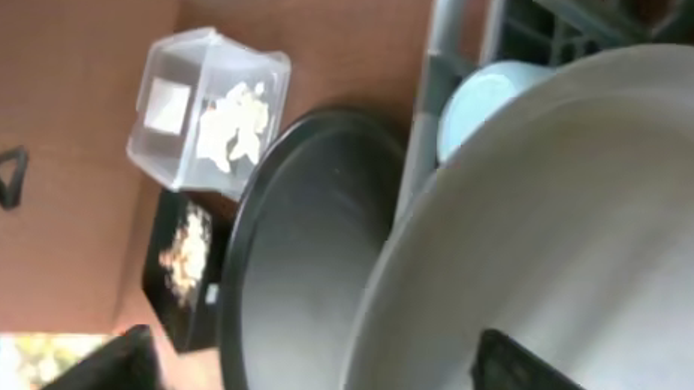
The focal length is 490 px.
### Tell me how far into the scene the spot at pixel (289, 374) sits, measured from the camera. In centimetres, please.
approx. 47.5 centimetres

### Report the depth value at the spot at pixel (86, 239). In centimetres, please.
approx. 104.7 centimetres

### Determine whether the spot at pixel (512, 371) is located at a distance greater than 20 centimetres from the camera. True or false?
false

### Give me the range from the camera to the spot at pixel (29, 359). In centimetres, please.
approx. 175.8 centimetres

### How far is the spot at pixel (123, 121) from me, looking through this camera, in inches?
approx. 41.6 inches

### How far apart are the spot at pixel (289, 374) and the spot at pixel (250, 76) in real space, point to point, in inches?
approx. 13.0 inches

